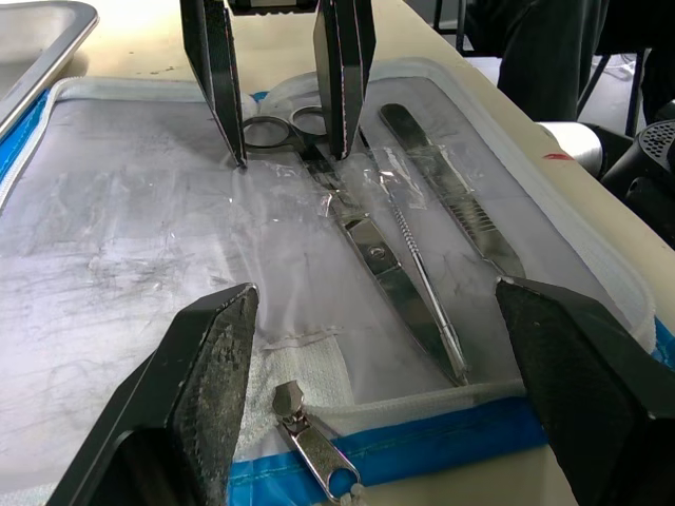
pixel (186,259) observed depth (m)	0.115
pixel (276,181) distance from viewpoint (m)	0.138
3D dist pixel (263,371) to pixel (229,222) (m)	0.050
pixel (276,181) distance from pixel (83,140) (m)	0.078
camera range to pixel (15,344) (m)	0.095
distance from camera to pixel (263,371) (m)	0.094
sensor-to-pixel (229,222) distance (m)	0.125
pixel (15,344) distance from pixel (186,259) (m)	0.043
